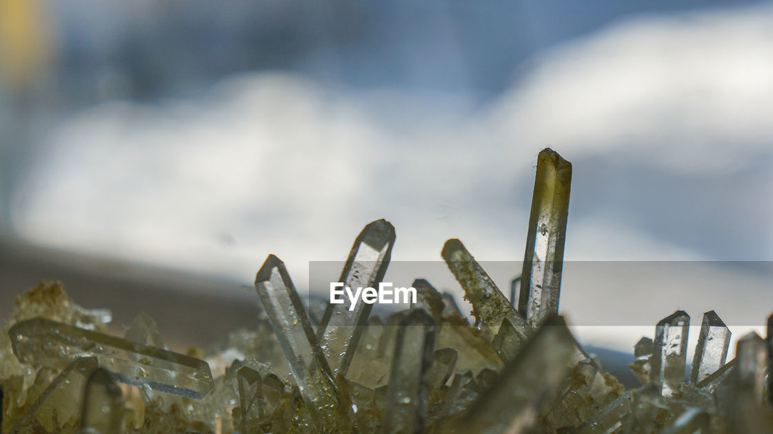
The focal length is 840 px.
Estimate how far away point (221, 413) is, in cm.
10.2
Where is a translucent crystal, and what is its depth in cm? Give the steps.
Position in the image: (111, 356)
Edges: (9, 331), (214, 383)
Size in pixels = √((214 − 9)² + (383 − 331)²) = 211 px
Physical size ≈ 2.3 cm
Depth = focal length × physical size / size in pixels = 840 × 2.3 / 211 = 9.2 cm
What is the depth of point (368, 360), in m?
0.101
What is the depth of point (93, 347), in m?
0.092
